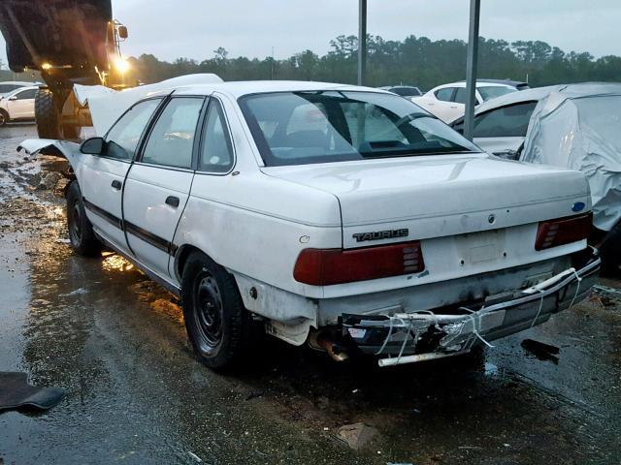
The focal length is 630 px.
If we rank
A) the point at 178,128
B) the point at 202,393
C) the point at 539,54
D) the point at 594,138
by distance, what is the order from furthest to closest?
the point at 539,54
the point at 594,138
the point at 178,128
the point at 202,393

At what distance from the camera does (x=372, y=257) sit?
2803 millimetres

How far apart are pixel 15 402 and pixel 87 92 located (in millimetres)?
7248

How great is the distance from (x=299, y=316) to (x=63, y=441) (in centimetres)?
130

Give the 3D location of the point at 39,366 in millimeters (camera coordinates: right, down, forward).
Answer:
(-1659, 822, 3877)

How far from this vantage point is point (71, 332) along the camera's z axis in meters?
4.41

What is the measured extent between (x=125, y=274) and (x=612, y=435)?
4.22 meters

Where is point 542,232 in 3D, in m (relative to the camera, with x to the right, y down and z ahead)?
(1.21, 0.00, 3.31)

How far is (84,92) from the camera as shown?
977cm

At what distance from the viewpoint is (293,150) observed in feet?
11.6

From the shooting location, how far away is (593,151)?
544cm

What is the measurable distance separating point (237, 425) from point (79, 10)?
35.1 ft

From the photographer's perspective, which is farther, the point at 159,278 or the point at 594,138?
the point at 594,138

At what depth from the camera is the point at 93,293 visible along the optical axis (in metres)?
5.29

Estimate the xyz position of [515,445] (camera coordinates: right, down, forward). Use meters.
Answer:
(0.97, 1.01, 2.99)

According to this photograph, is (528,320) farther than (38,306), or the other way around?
(38,306)

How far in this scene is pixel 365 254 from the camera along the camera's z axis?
279cm

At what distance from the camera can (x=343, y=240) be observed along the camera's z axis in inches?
108

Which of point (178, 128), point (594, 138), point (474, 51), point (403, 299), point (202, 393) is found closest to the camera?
point (403, 299)

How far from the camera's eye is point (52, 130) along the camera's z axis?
14.2 metres

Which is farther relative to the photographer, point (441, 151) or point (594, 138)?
point (594, 138)

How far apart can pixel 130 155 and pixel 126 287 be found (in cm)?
130

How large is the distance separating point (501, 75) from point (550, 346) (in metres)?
8.85
